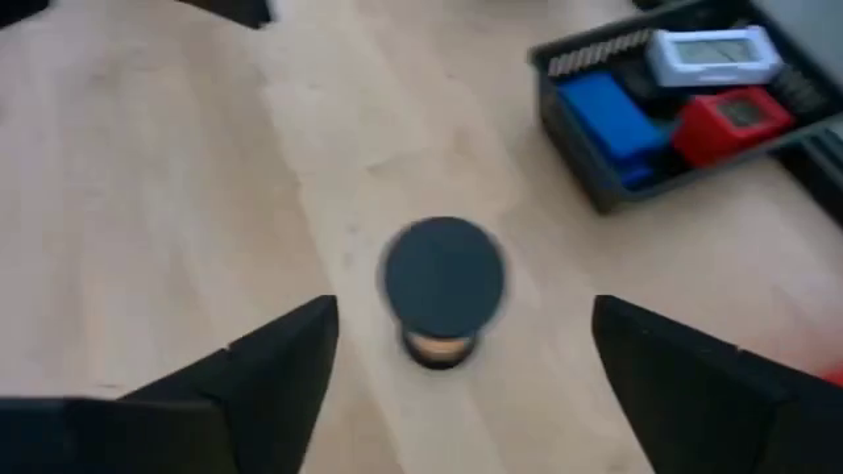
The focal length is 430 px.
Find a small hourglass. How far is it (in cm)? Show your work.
Location: (444, 290)
Endpoints: (392, 309), (505, 270)
Apparent size = sqrt((505 - 392)**2 + (309 - 270)**2) = 120 px
True size ~ 4.1 cm
Distance from the camera = focal length * true size / apparent size = 430 * 4.1 / 120 = 14.7 cm
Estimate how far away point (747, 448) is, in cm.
6.2
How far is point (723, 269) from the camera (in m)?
0.252
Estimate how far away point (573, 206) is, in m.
0.269
